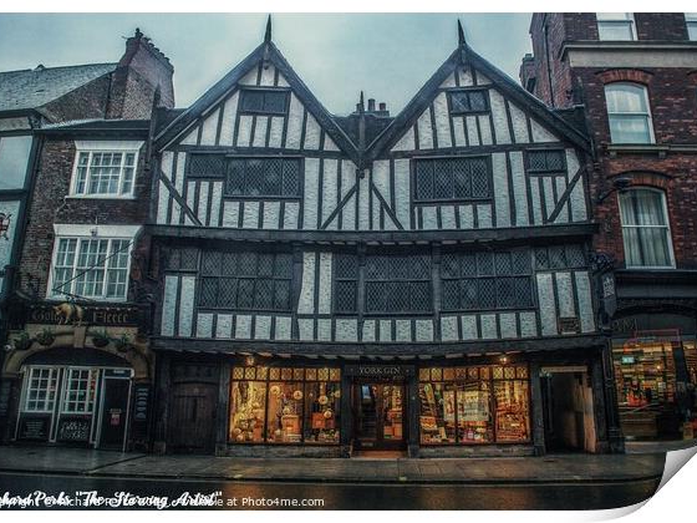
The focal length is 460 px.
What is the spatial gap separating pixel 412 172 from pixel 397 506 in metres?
6.17

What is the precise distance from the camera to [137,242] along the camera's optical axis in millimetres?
9363

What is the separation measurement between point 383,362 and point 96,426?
572 centimetres

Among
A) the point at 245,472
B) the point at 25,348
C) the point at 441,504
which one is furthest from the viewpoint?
the point at 25,348

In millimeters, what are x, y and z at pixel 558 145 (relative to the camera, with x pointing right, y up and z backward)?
(4298, 2384, -9457)

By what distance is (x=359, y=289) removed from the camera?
30.1ft

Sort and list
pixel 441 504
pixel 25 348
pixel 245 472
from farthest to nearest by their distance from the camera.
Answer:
pixel 25 348 → pixel 245 472 → pixel 441 504

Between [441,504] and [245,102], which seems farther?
[245,102]

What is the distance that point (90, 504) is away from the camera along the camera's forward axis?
536cm

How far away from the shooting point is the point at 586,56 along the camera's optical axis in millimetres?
9663

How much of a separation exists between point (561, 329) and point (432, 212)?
3.36 meters

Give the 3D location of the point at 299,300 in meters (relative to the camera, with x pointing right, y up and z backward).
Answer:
(-0.96, -0.77, -9.06)

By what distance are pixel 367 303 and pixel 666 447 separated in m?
5.34

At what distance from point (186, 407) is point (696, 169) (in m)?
11.0

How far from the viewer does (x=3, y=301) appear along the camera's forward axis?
7.99 meters

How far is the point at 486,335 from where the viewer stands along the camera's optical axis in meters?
8.92

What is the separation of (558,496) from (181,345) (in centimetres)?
677

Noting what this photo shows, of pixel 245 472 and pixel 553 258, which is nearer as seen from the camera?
pixel 245 472

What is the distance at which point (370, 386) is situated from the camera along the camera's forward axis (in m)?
9.64

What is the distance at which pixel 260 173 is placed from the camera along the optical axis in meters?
9.41

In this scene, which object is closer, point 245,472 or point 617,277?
point 245,472

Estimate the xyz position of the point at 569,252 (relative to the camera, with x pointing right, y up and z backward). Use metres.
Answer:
(4.39, 0.19, -9.17)

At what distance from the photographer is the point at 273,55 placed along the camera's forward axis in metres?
9.79
